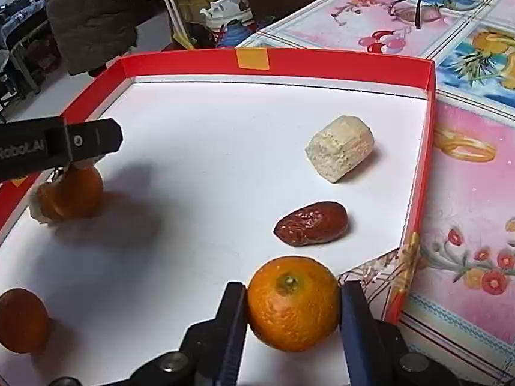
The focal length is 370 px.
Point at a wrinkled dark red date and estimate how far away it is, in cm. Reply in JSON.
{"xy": [319, 223], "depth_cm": 15.4}
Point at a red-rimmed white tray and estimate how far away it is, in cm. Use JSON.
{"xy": [209, 164], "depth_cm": 20.7}
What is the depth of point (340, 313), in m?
0.113
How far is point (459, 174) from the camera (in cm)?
18.0
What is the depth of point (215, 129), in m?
0.227
